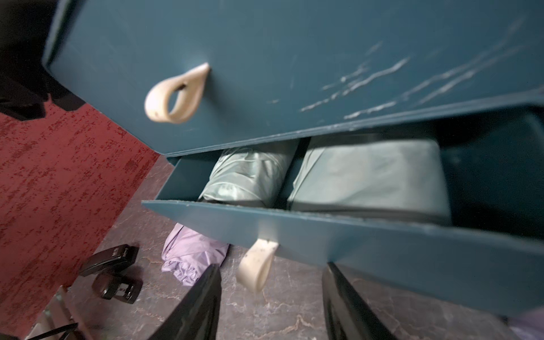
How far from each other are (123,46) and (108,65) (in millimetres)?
19

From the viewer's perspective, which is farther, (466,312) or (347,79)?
(466,312)

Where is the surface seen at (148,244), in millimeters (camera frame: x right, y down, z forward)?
(-231, 140, 365)

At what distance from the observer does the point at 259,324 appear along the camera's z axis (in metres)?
0.187

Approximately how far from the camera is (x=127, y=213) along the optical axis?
19.42 inches

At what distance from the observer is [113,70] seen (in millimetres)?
85

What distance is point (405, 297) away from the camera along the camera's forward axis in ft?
0.470

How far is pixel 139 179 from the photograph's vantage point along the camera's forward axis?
2.013 ft

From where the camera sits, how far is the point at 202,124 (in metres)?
0.096

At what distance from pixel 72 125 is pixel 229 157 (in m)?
0.606

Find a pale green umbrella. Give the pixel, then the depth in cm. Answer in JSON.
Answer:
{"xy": [247, 176], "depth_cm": 12.7}

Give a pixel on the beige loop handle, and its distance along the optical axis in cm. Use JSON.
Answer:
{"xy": [256, 265], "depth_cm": 9.6}

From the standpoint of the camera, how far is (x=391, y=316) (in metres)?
0.141

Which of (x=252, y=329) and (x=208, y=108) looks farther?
(x=252, y=329)

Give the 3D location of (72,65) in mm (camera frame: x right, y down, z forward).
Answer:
(-96, -46, 93)

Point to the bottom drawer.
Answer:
(397, 253)

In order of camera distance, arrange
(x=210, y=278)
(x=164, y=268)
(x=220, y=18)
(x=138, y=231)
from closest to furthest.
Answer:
(x=220, y=18), (x=210, y=278), (x=164, y=268), (x=138, y=231)

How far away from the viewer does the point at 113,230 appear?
479 millimetres

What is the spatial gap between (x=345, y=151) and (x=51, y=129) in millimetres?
682

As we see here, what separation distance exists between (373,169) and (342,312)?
5.6 centimetres
